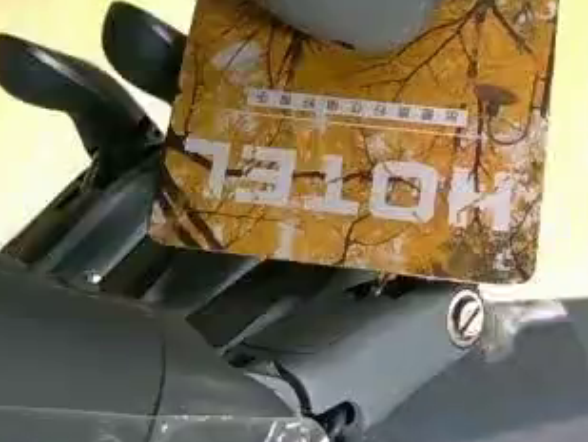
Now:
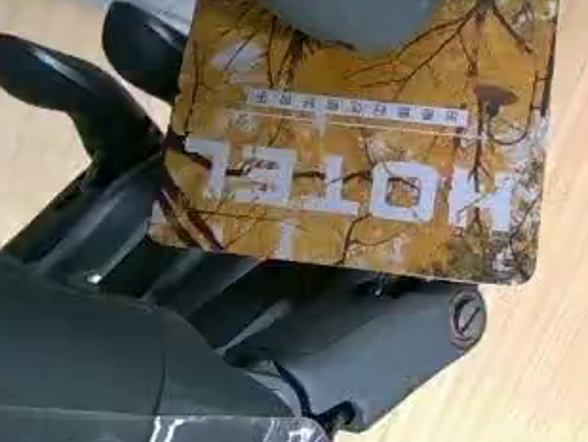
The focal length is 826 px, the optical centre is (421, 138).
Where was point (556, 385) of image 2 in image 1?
hidden
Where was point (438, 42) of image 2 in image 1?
moved
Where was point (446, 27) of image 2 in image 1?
moved
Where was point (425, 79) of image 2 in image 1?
moved
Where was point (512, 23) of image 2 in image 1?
moved
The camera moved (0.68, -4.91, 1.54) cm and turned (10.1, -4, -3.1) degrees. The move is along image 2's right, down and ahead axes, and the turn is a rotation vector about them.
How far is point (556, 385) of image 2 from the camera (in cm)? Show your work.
Same point in image 1: hidden, so can't triangulate
Depth ≈ 33.3 cm
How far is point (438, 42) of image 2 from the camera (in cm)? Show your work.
Same point in image 1: it moved, so can't triangulate
Depth ≈ 11.5 cm
